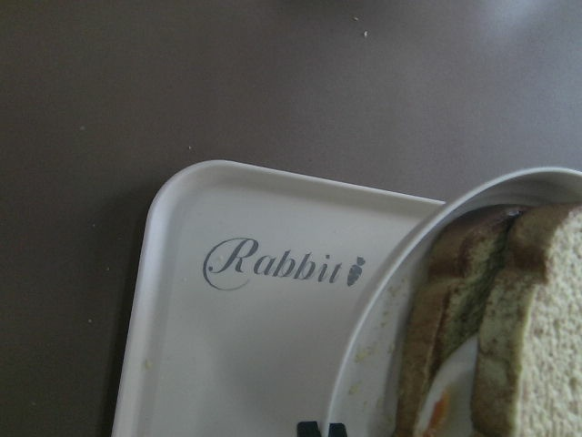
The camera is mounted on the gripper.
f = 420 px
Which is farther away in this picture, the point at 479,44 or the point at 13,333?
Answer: the point at 479,44
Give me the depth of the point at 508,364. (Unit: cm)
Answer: 13.4 cm
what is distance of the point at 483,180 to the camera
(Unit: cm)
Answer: 26.9 cm
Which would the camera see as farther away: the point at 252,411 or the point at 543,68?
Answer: the point at 543,68
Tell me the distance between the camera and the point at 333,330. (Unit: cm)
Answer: 23.1 cm
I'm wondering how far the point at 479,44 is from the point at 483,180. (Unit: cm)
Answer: 9.1 cm
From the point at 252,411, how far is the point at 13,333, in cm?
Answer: 11.8 cm
